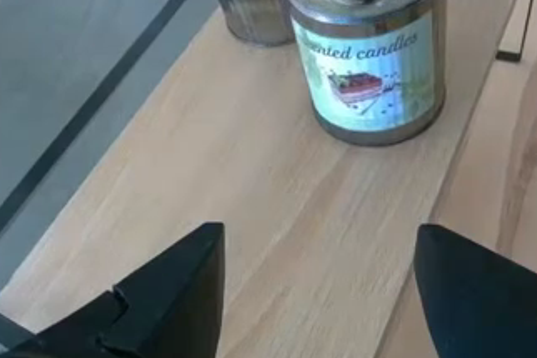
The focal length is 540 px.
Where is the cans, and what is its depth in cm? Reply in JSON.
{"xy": [366, 45], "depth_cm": 24.9}
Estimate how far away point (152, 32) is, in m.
2.12
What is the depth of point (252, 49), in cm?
36.4
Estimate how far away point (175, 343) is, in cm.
7.1
